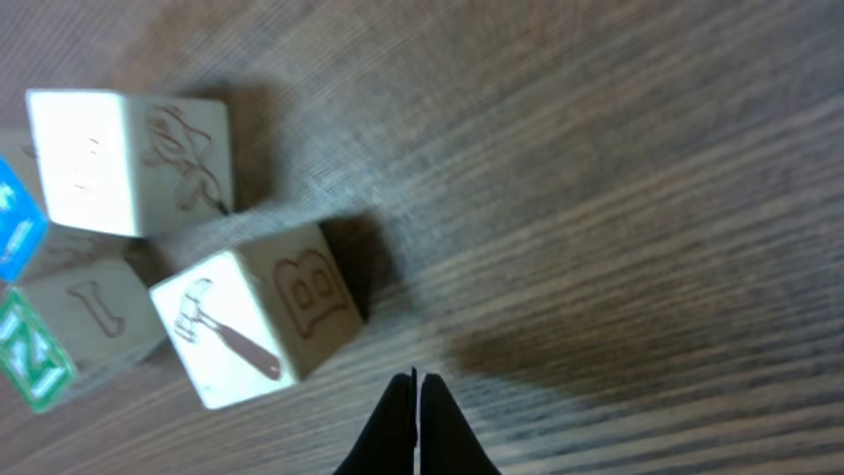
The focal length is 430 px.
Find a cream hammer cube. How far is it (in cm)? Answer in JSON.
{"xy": [259, 316], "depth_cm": 8.4}
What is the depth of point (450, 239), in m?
0.098
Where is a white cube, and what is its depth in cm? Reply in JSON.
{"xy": [81, 323], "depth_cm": 11.8}
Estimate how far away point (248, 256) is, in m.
0.085
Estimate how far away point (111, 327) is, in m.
0.123
